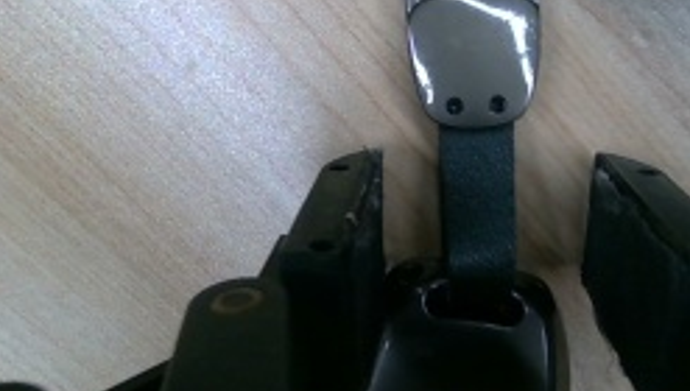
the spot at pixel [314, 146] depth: 0.11 m
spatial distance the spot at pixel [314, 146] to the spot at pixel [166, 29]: 0.03 m
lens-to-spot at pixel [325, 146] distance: 0.11 m
